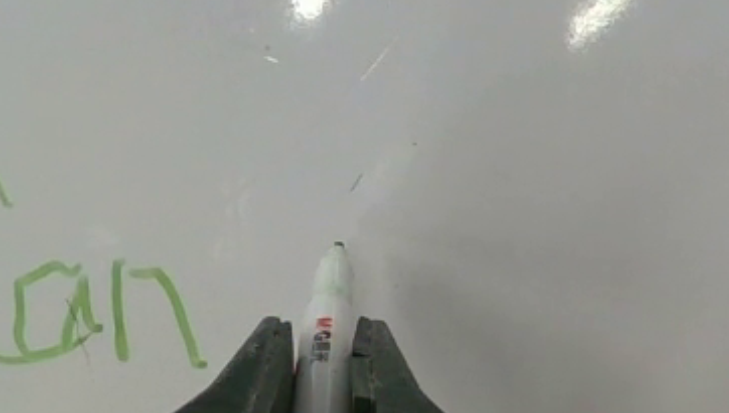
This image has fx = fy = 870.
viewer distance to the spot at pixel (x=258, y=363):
0.121 m
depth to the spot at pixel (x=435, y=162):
0.196 m
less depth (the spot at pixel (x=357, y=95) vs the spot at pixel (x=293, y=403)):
the spot at pixel (x=293, y=403)
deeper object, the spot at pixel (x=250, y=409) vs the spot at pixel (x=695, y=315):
the spot at pixel (x=695, y=315)
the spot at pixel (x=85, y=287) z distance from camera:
0.230 m
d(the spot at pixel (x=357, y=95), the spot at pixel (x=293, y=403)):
0.092 m
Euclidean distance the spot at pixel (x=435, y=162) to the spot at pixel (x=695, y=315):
0.068 m
